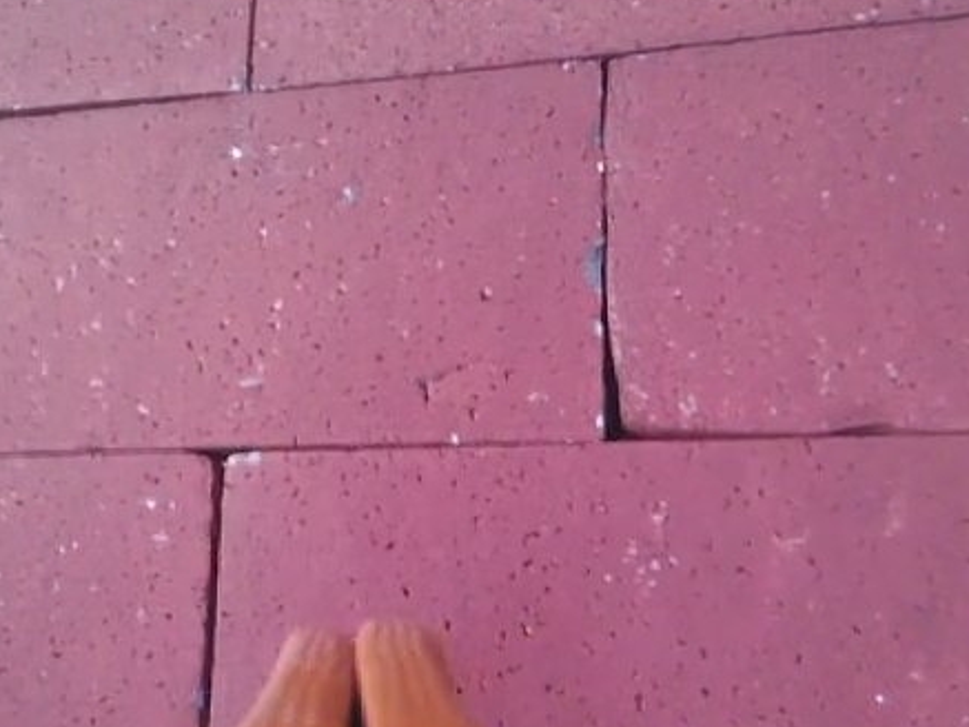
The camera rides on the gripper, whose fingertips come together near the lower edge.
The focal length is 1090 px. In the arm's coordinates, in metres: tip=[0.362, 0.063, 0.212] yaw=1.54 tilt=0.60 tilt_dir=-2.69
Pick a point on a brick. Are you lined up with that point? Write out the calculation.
Brick: at (843, 209)
Spot straight below the gripper: (552, 646)
Error right in the picture ~ 0.078 m
Error up in the picture ~ 0.119 m
Picture right, in the arm's axes = (cos(yaw), sin(yaw)) = (cos(1.54), sin(1.54)) = (0.031, 1.000)
Picture up, in the arm's axes = (-sin(yaw), cos(yaw)) = (-1.000, 0.031)
Move = error right * picture right + error up * picture up = 0.078 * (0.031, 1.000) + 0.119 * (-1.000, 0.031) = (-0.117, 0.082) m
New position = tip + move = (0.362, 0.063) + (-0.117, 0.082) = (0.245, 0.145) m
Length of the move = sqrt((-0.117)**2 + 0.082**2) = 0.143 m
Lined up (within 0.02 m)? 0.143 >= 0.02, so no
